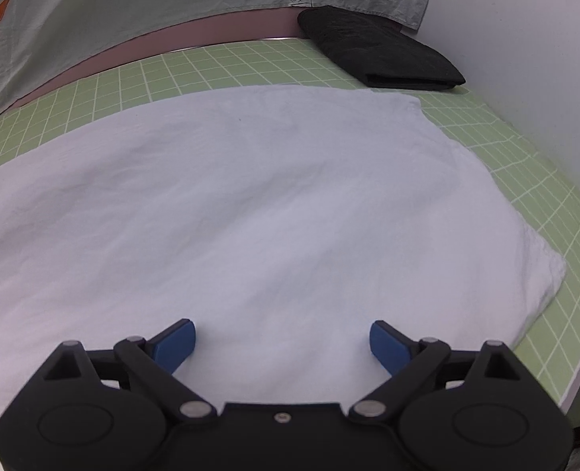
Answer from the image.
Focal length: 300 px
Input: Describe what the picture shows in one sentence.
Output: A black gripper with blue pads on its fingers is above a white cloth spread on a green surface with a grid of pale lines, with a folded black item behind it.
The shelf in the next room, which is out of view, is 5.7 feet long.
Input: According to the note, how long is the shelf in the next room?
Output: 5.7 feet
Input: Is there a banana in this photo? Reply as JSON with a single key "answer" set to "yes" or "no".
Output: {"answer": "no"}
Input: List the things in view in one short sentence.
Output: A white cloth, a folded black item, a green gridded surface, some grey and pinkish material at the back, and a black gripper with blue pads.
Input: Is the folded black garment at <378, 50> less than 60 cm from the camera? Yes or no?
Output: yes
